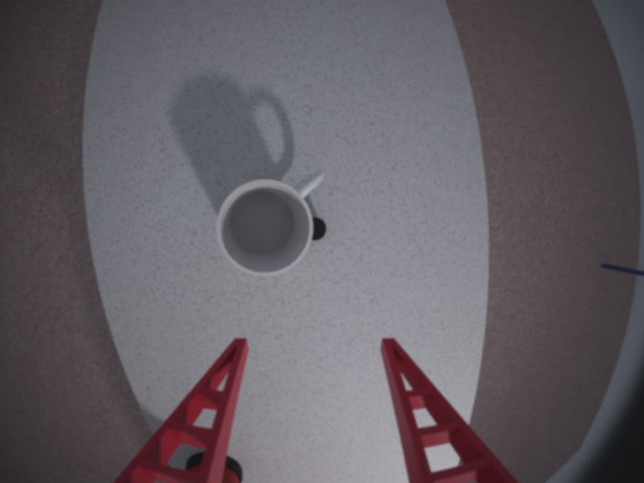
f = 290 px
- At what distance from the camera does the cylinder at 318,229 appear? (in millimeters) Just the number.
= 298
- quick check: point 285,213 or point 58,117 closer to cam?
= point 285,213
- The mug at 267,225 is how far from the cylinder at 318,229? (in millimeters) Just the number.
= 57
